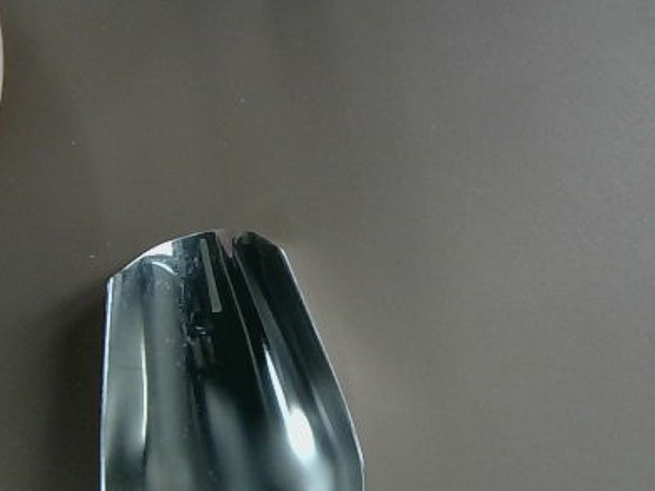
<question>Range to the spot at pixel [27, 466]? No need to be exact.</question>
<answer>33 cm.</answer>
<question>what is distance of the spot at pixel [304, 421] to the camera
No need to be exact.</question>
<answer>30 cm.</answer>
<question>Next, the distance between the spot at pixel [363, 344] and the spot at pixel [27, 466]. No need to be exact.</question>
<answer>15 cm.</answer>
<question>What's the distance from my viewpoint to the spot at pixel [24, 269]? No need to be exact.</question>
<answer>33 cm.</answer>
<question>Give me the depth of the spot at pixel [319, 209]. No need to be exact.</question>
<answer>32 cm.</answer>
<question>Are the camera and the spot at pixel [600, 294] separated by more than 20 cm? (Y/N)</question>
<answer>Y.</answer>
<question>Could you tell me how far apart the spot at pixel [319, 209] and the spot at pixel [304, 421] really are? No need to be exact.</question>
<answer>9 cm.</answer>
